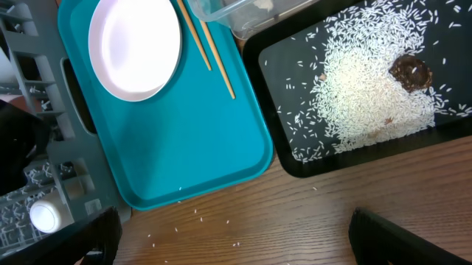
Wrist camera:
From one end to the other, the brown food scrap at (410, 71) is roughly 0.04 meters.
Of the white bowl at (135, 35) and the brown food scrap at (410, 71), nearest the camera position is the brown food scrap.
